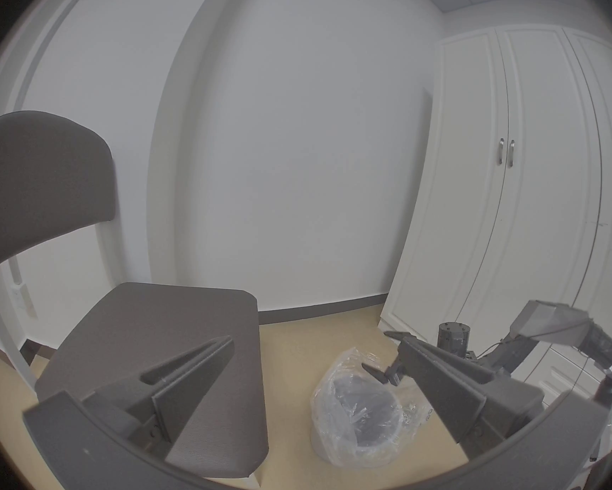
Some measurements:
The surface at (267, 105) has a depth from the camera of 24.3 inches.
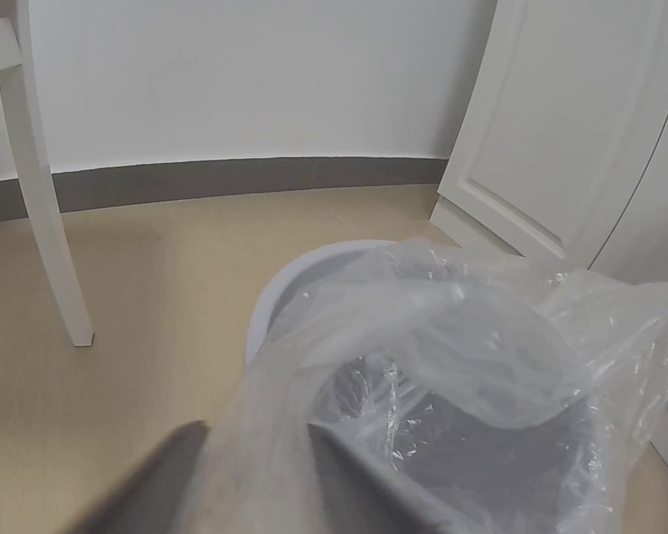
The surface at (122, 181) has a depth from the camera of 23.0 inches.
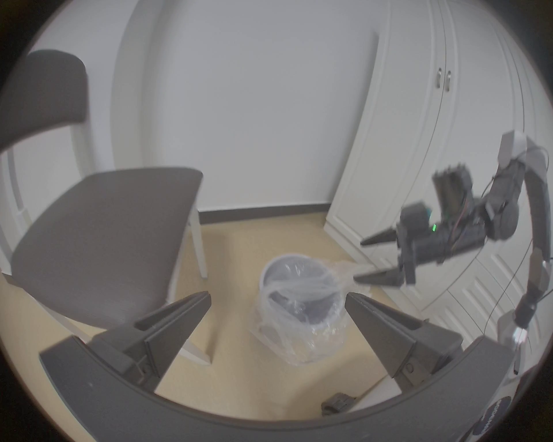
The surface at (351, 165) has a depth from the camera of 30.4 inches.
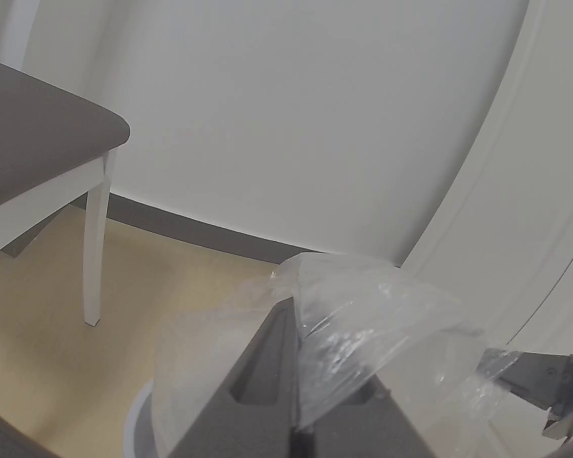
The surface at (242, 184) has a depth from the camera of 30.6 inches.
